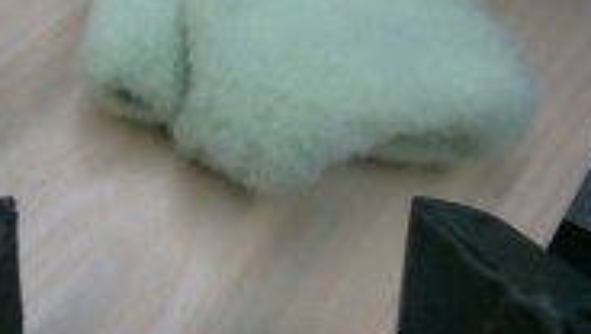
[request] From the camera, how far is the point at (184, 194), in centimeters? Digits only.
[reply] 13.4
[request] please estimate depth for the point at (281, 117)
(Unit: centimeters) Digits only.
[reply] 12.9
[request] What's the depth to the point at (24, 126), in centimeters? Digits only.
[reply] 13.3
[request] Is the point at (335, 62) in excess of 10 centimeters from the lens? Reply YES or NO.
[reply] YES
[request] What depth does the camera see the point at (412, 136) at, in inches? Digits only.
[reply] 5.7
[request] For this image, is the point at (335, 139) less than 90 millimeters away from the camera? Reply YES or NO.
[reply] NO
